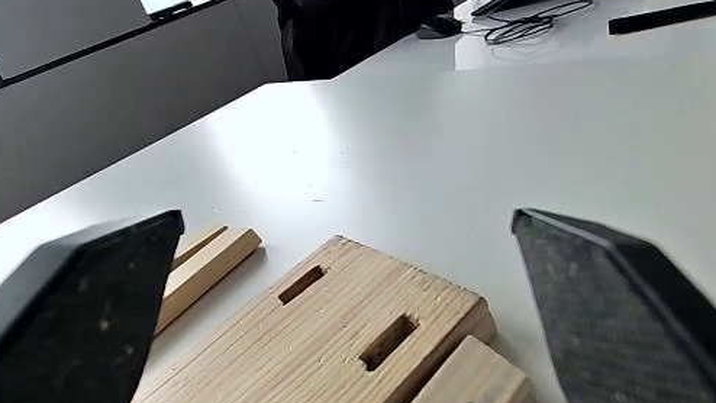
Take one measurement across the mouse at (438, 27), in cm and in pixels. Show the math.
Physical span ≈ 8.7 cm
Endpoints: (419, 27), (461, 27)
Span in the image = 461 - 419 = 42 px
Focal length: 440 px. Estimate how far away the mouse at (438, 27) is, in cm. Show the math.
Distance from the camera = focal length * physical span / span in the image = 440 * 8.7 / 42 = 91.1 cm
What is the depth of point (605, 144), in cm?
35.6
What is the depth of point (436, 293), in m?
0.24
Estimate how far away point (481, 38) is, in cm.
77.2
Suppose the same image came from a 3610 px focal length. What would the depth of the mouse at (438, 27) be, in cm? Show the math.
Distance from the camera = focal length * physical span / span in the image = 3610 * 8.7 / 42 = 747.8 cm
